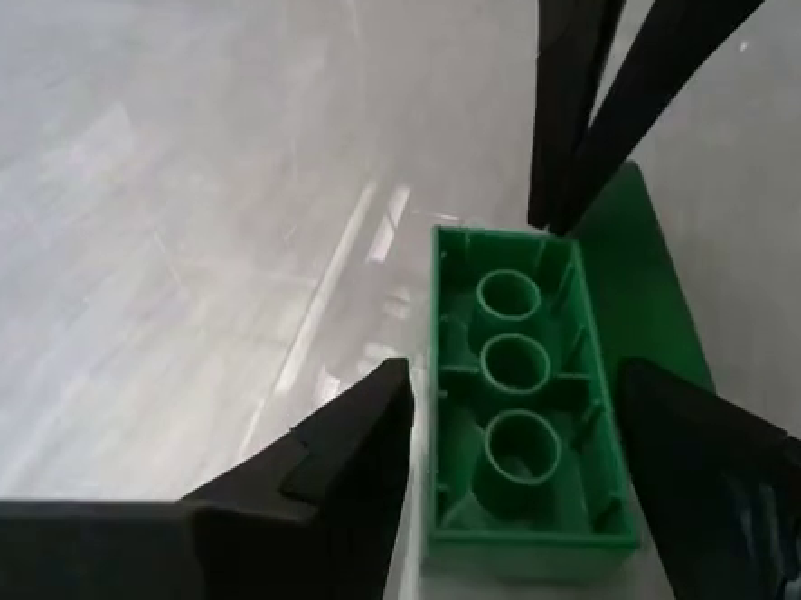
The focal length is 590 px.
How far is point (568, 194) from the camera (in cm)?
12.3
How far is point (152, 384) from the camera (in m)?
0.126
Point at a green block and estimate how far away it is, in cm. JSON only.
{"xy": [527, 503], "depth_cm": 9.3}
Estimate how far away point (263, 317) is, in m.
0.138
